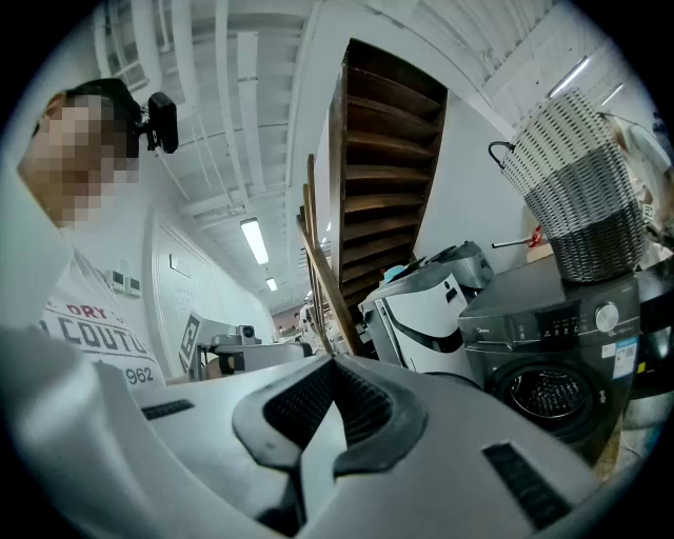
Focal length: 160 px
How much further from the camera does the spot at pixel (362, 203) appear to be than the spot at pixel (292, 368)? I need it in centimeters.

126.3

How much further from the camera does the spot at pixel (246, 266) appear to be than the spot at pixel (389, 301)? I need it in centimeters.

196.6

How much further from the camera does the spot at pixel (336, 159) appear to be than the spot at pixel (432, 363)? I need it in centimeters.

23.2

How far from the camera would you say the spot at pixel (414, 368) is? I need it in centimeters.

84.4

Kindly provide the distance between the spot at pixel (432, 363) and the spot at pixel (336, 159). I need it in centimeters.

144.7

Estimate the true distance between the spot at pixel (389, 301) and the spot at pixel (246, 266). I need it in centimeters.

290.7

